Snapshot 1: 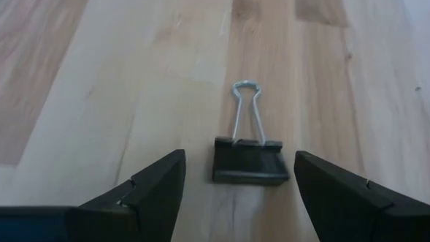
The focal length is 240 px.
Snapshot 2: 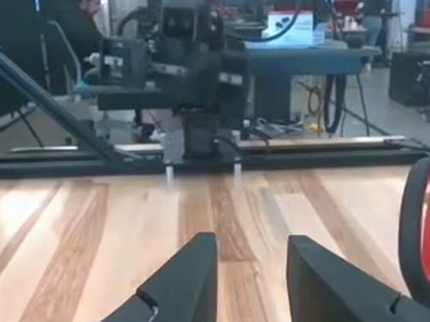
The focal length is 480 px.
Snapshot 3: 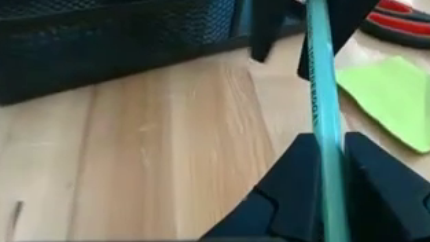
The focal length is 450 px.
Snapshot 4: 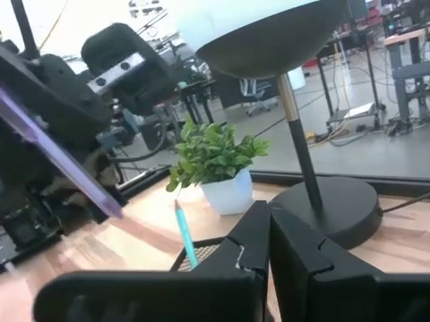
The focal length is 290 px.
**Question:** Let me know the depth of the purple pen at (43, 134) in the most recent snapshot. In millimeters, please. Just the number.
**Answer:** 152

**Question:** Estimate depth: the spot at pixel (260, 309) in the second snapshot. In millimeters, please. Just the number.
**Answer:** 418

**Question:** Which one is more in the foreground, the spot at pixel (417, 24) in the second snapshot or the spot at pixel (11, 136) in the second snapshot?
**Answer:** spot at pixel (11, 136) in the second snapshot

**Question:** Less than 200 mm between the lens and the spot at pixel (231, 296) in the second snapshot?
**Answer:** No

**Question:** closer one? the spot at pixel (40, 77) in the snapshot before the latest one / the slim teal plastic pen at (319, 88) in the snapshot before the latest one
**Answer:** slim teal plastic pen at (319, 88) in the snapshot before the latest one

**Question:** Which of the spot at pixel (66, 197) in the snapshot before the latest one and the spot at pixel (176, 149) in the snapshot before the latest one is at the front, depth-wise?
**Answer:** spot at pixel (66, 197) in the snapshot before the latest one

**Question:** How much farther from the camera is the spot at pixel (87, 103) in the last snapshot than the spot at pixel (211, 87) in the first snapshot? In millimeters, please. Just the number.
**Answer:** 53

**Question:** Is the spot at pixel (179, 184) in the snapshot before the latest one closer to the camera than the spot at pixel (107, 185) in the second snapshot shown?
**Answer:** Yes

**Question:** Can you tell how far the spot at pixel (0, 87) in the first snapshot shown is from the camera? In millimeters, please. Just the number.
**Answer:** 118

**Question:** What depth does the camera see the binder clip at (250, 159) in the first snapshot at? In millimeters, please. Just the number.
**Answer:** 112

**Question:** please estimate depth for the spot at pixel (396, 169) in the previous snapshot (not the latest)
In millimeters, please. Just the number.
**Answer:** 80

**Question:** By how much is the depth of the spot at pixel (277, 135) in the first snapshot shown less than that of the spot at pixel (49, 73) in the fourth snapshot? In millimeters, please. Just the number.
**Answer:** 57

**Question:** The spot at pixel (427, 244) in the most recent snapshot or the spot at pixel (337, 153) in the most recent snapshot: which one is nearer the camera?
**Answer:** spot at pixel (427, 244) in the most recent snapshot

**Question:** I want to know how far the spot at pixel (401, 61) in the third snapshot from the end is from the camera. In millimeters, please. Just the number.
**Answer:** 4558

